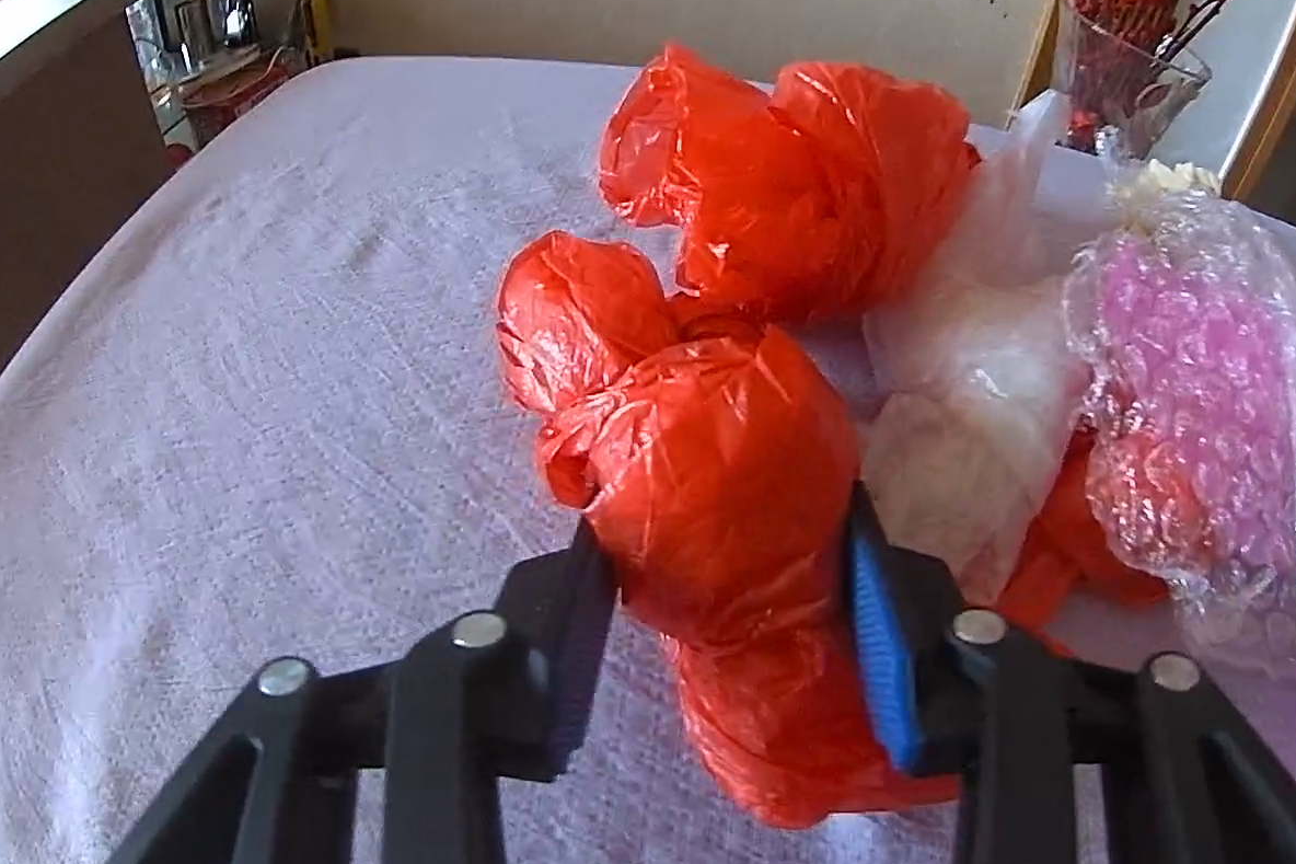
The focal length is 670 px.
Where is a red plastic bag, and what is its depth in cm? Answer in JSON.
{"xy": [810, 199], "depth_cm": 13.5}
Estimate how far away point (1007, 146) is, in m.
0.18
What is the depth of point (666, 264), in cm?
21.0
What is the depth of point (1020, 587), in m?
0.13
